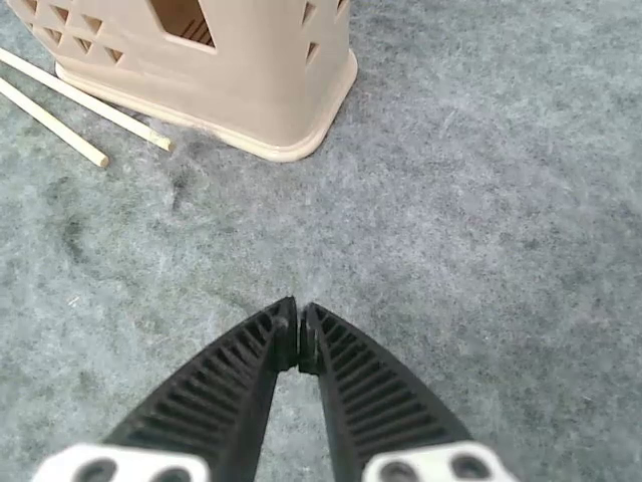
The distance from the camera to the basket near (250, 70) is 159 millimeters.
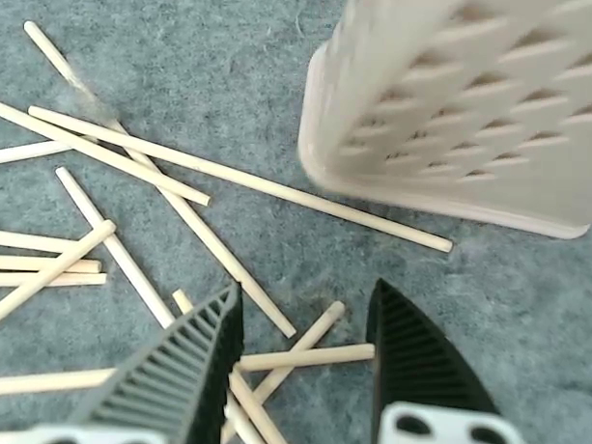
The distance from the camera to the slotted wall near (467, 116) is 135 millimeters.
